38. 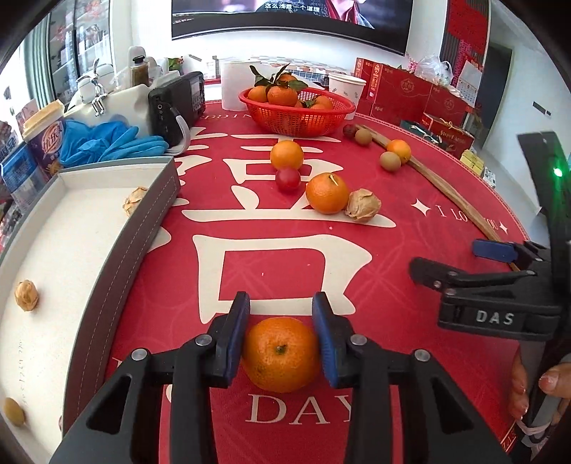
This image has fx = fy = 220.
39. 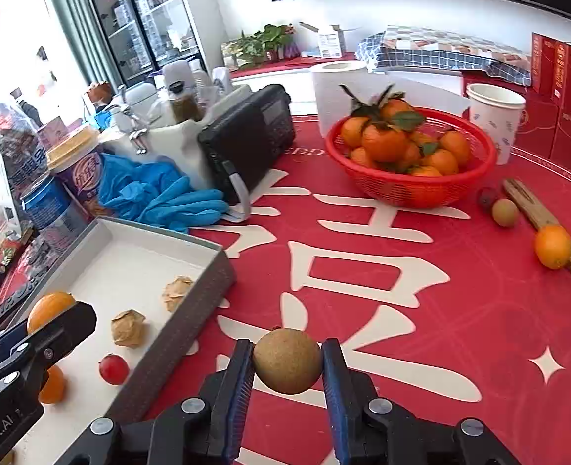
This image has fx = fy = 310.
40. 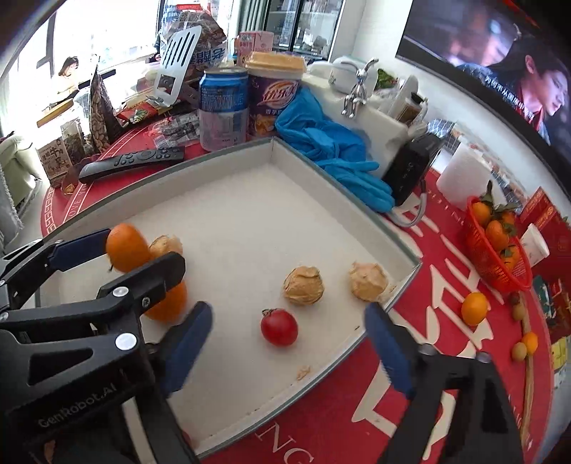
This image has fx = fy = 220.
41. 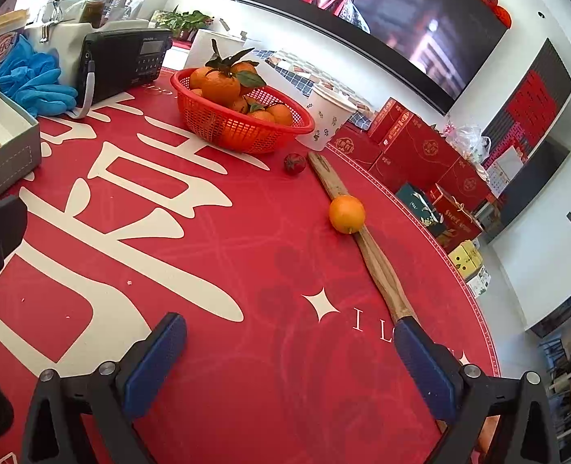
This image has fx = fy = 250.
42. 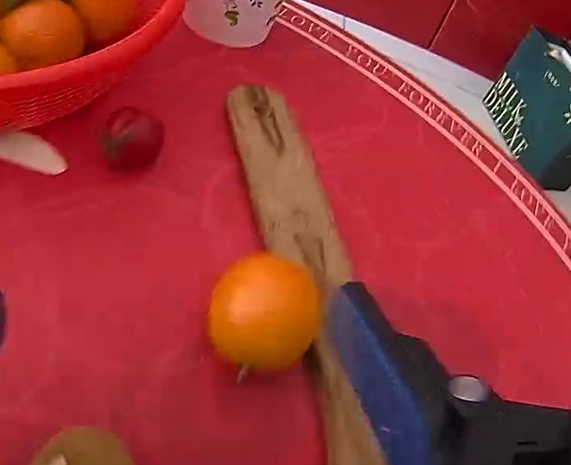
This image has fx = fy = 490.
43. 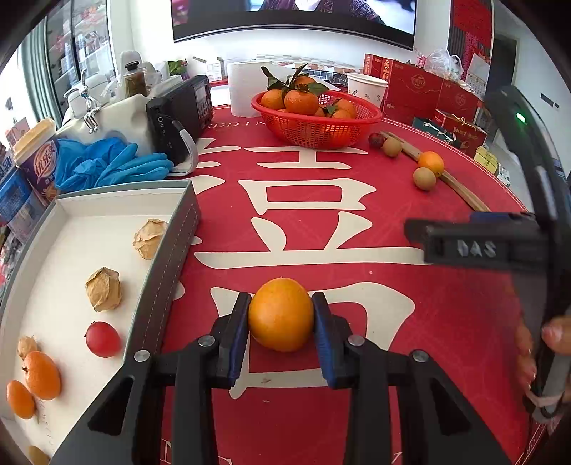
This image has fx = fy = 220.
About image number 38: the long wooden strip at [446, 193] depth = 21.9 cm
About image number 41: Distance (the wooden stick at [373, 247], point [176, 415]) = 20.8 cm
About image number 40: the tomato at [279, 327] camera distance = 12.9 cm
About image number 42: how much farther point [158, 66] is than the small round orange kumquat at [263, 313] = 8.2 cm
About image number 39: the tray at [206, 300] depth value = 21.1 cm
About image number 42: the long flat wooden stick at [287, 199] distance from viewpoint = 19.1 cm
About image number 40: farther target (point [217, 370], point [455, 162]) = point [455, 162]
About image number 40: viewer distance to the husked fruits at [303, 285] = 14.5 cm
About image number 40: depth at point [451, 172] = 29.6 cm
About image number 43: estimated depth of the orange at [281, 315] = 9.5 cm
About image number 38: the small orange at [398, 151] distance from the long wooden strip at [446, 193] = 8.4 cm
